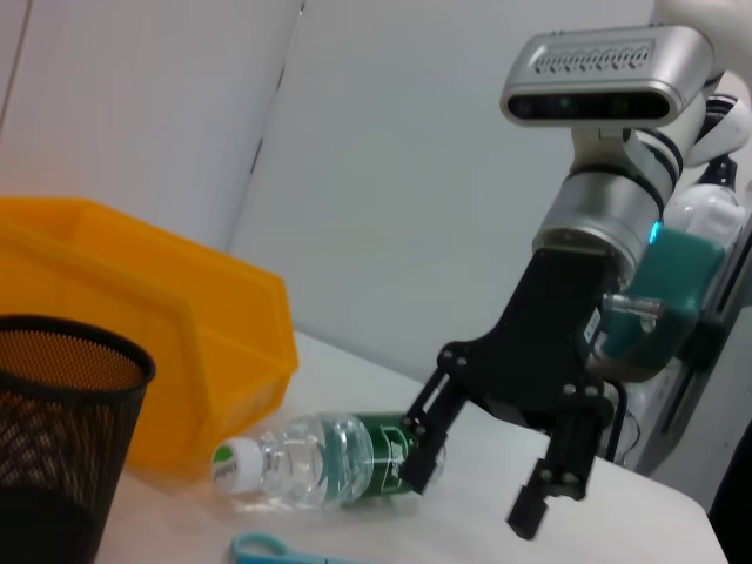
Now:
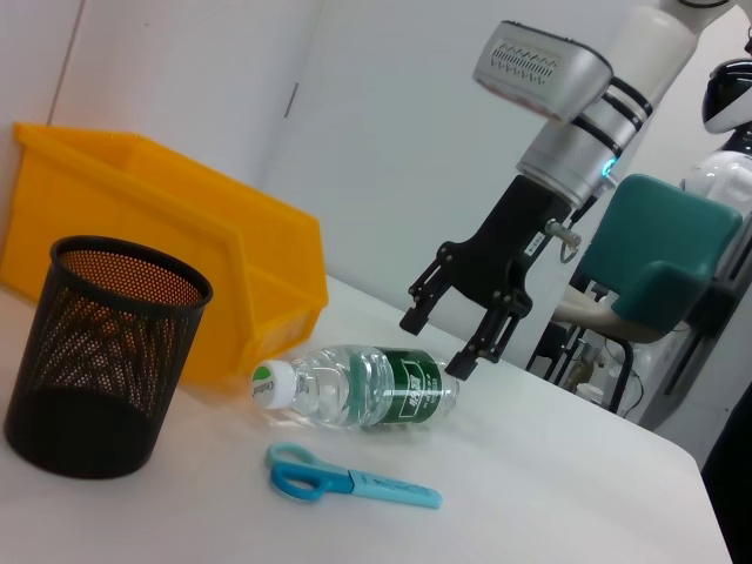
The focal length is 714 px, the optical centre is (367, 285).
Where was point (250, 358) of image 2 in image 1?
[211, 437]
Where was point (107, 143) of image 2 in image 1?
[53, 210]
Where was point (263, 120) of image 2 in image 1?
[228, 177]
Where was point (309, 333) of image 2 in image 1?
[279, 400]
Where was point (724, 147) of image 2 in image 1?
[700, 180]
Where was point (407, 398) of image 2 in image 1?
[389, 469]
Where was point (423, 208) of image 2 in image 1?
[399, 258]
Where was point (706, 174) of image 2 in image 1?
[684, 208]
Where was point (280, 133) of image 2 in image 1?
[246, 190]
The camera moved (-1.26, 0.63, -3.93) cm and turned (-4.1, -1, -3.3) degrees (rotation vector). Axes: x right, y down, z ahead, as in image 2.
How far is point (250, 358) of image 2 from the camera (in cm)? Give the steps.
In image 1: (211, 437)
Lens distortion: small
With the camera's turn undone = (211, 437) rotated by (4.1, 1, 3.3) degrees = (219, 375)
Parallax in x = 219 - 250 = -31 px
Pixels from centre = 219 - 367 = -148 px
Depth = (focal length * move right - pixels from centre * move ahead) / parallax = (714 * (-1.26) - (-148) * (-3.93)) / (-31) = (-899.64 - 581.64) / (-31) = -1481.28 / (-31) = 47.8 cm
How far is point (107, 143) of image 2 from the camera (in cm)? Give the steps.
In image 1: (53, 210)
Lens distortion: small
With the camera's turn undone = (53, 210) rotated by (4.1, 1, 3.3) degrees = (71, 141)
Parallax in x = 71 - 107 = -36 px
Pixels from centre = 71 - 367 = -296 px
Depth = (focal length * move right - pixels from centre * move ahead) / parallax = (714 * (-1.26) - (-296) * (-3.93)) / (-36) = (-899.64 - 1163.28) / (-36) = -2062.92 / (-36) = 57.3 cm
